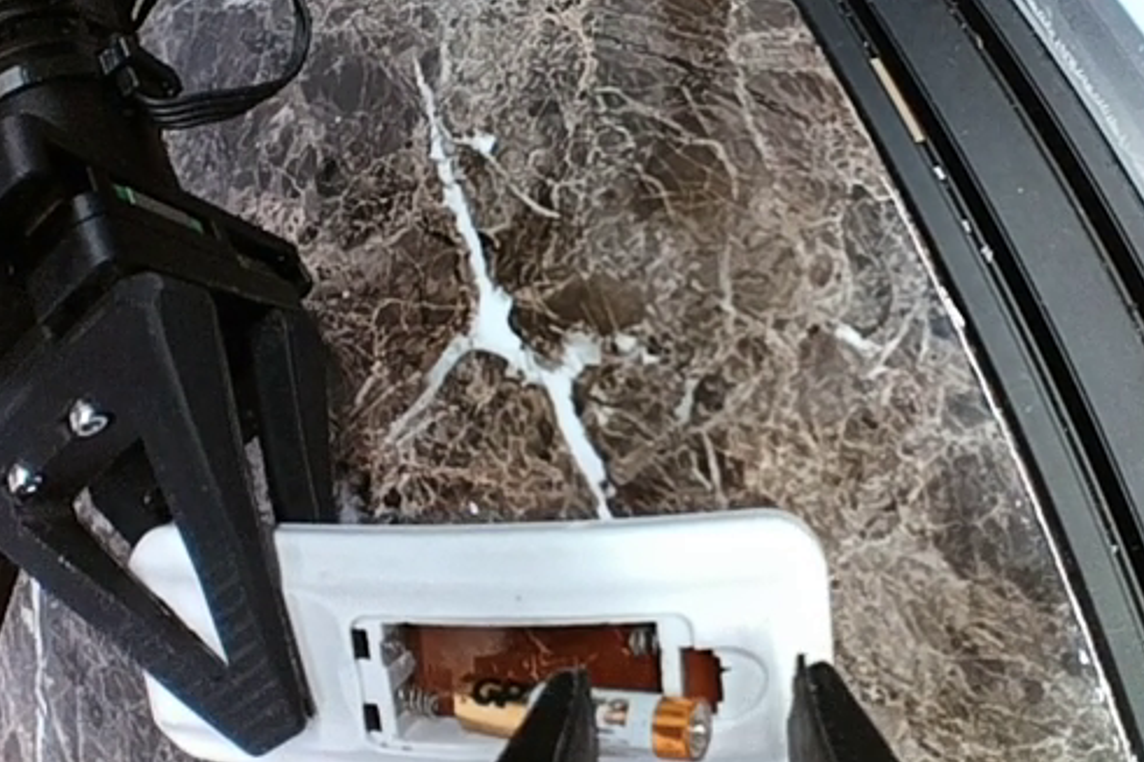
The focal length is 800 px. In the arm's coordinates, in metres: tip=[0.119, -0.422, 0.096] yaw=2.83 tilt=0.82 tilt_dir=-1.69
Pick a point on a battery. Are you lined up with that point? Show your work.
Battery: pixel (655, 725)
Where the gripper would land, going straight down: (721, 680)
Gap right in the image ≈ -0.010 m
Gap up in the image ≈ -0.006 m
Image right, in the arm's axes = (cos(yaw), sin(yaw)) = (cos(2.83), sin(2.83)) = (-0.952, 0.307)
Image up, in the arm's axes = (-sin(yaw), cos(yaw)) = (-0.307, -0.952)
Move = gap right × image right + gap up × image up = -0.010 × (-0.952, 0.307) + (-0.006) × (-0.307, -0.952) = (0.011, 0.003) m
New position = tip + move = (0.119, -0.422) + (0.011, 0.003) = (0.130, -0.419) m
Length of the move = √(0.011² + 0.003²) = 0.011 m
Lined up (within 0.02 m)? 0.011 < 0.02, so yes
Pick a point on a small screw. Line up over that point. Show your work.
Small screw: pixel (85, 418)
Where the gripper would land, going straight down: (721, 680)
Gap right in the image ≈ -0.097 m
Gap up in the image ≈ 0.035 m
Image right, in the arm's axes = (cos(yaw), sin(yaw)) = (cos(2.83), sin(2.83)) = (-0.952, 0.307)
Image up, in the arm's axes = (-sin(yaw), cos(yaw)) = (-0.307, -0.952)
Move = gap right × image right + gap up × image up = -0.097 × (-0.952, 0.307) + 0.035 × (-0.307, -0.952) = (0.082, -0.063) m
New position = tip + move = (0.119, -0.422) + (0.082, -0.063) = (0.201, -0.485) m
Length of the move = √(0.082² + (-0.063)²) = 0.103 m
Already lined up (within 0.02 m)? 0.103 ≥ 0.02, so no
